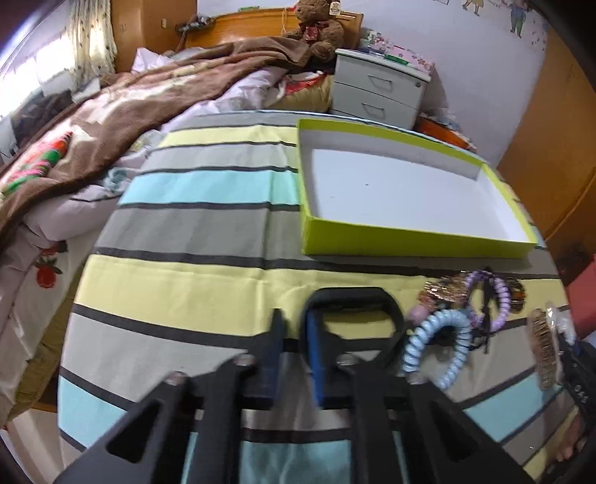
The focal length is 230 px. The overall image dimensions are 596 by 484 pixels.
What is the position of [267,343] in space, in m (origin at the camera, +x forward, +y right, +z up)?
(0.092, -0.012, -0.037)

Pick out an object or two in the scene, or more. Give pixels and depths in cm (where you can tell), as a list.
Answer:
- light blue coil hair tie (436, 346)
- black hair clip (354, 317): 12.9 cm
- striped tablecloth (209, 231): 15.5 cm
- empty lime-green box (417, 238): 13.4 cm
- brown blanket (130, 112): 38.1 cm
- gold clip (443, 294): 12.7 cm

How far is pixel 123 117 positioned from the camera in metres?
0.369

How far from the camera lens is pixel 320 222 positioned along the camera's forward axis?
123mm

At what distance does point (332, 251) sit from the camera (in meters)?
0.147

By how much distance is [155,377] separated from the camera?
0.320ft

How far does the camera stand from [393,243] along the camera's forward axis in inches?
5.47

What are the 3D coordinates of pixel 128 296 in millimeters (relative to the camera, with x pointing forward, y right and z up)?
(122, -111, -27)

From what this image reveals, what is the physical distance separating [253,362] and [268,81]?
2.569 feet

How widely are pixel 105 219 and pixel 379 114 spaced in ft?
3.292

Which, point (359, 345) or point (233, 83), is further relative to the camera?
point (233, 83)

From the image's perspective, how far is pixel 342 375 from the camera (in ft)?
0.245

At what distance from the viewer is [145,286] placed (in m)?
0.127

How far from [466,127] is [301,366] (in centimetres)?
148.9

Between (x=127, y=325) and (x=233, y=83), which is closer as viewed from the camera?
(x=127, y=325)

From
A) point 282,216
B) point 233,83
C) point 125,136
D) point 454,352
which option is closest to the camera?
point 454,352

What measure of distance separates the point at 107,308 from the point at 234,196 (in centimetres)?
13.1

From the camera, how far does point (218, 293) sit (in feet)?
0.428
